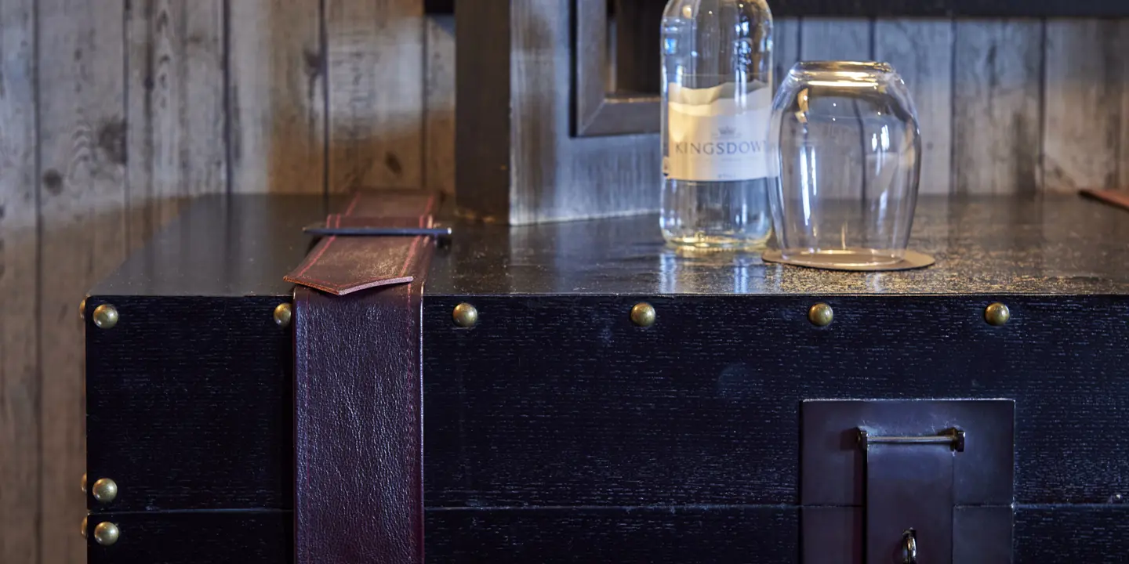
**Question:** Guess how far the upturned glass tumbler is from the lens. Use cm. Roughly is fine. Use a full sentence.
**Answer:** Looking through the camera, the upturned glass tumbler is about 101 centimetres away.

**Question:** In terms of depth, which comes first from the camera: the spot at pixel <441, 81> or the round coaster? Use a full sentence.
**Answer:** Of the spot at pixel <441, 81> and the round coaster, the shallower in depth is the round coaster.

**Question:** i need the depth for the spot at pixel <510, 359>
Use cm. Roughly is fine. Use a full sentence.
**Answer:** The estimated depth of the spot at pixel <510, 359> from the camera is 91 centimetres.

**Question:** How far does the spot at pixel <460, 458> lie from the point of view of this shot (cm)? Roughly is fine. Use a full sentence.
**Answer:** The spot at pixel <460, 458> lies at roughly 91 centimetres from the camera.

**Question:** Kindly provide the distance between the round coaster at <883, 268> and the upturned glass tumbler at <844, 164>. Use cm. Roughly is fine. Use a full sentence.
**Answer:** The real-world distance between the round coaster at <883, 268> and the upturned glass tumbler at <844, 164> is approximately 7 centimetres.

**Question:** In this picture, how far from the camera is the spot at pixel <637, 343> (cm)? Roughly is fine. Use a full sentence.
**Answer:** The camera sees the spot at pixel <637, 343> at a depth of 91 centimetres.

